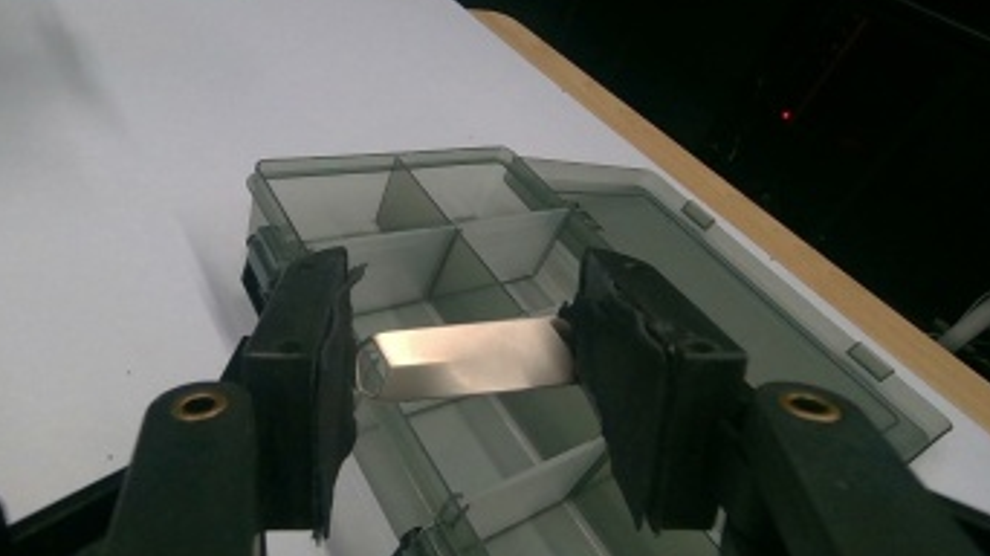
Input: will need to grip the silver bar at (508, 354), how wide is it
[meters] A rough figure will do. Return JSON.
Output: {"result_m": 0.01}
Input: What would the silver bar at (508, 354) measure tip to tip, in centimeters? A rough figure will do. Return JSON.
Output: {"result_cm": 3}
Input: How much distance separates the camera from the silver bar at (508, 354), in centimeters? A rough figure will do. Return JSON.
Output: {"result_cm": 9}
